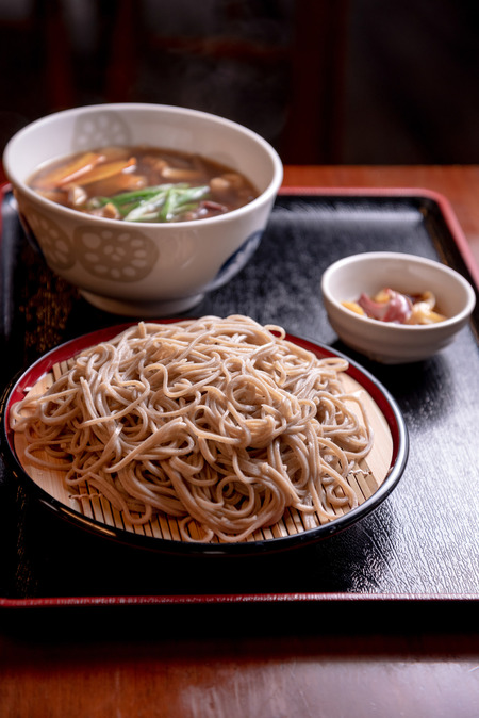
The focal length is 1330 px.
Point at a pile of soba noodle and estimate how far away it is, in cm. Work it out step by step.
Pixel: (200, 427)
Opposite edges: (12, 411), (369, 440)
Apparent size = √((369 - 12)² + (440 - 411)²) = 358 px
Physical size ≈ 18.1 cm
Distance from the camera = focal length × physical size / apparent size = 1330 × 18.1 / 358 = 67.2 cm
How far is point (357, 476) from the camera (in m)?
0.673
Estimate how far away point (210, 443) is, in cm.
66.2
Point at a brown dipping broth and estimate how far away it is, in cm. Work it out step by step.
Pixel: (143, 184)
Opposite edges: (30, 178), (258, 193)
Apparent size = √((258 - 30)² + (193 - 178)²) = 228 px
Physical size ≈ 14.3 cm
Distance from the camera = focal length × physical size / apparent size = 1330 × 14.3 / 228 = 83.4 cm
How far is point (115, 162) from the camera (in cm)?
85.6
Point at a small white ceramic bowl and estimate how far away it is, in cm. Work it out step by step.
Pixel: (401, 281)
Opposite edges: (323, 295), (471, 313)
Apparent size = √((471 - 323)² + (313 - 295)²) = 149 px
Physical size ≈ 9.0 cm
Distance from the camera = focal length × physical size / apparent size = 1330 × 9.0 / 149 = 80.3 cm
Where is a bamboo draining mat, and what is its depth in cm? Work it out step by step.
Pixel: (168, 526)
Opposite edges: (47, 491), (389, 469)
Apparent size = √((389 - 47)² + (491 - 469)²) = 343 px
Physical size ≈ 16.8 cm
Distance from the camera = focal length × physical size / apparent size = 1330 × 16.8 / 343 = 65.1 cm
